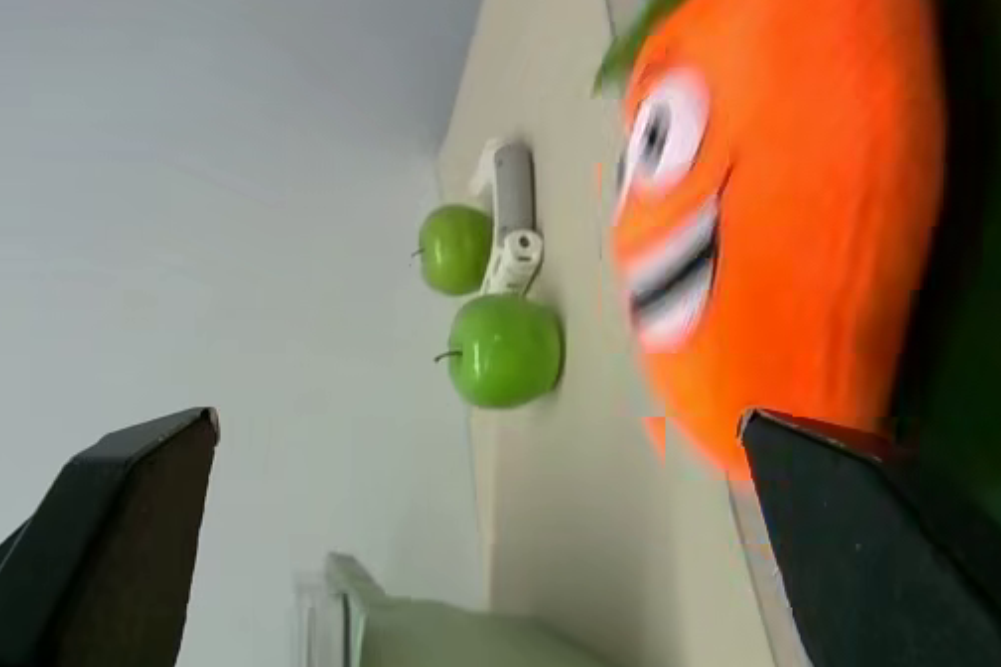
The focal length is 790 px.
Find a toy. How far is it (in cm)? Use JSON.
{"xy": [779, 195], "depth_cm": 15.1}
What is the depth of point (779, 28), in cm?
15.3
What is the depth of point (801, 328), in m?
0.15
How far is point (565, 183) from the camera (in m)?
0.48
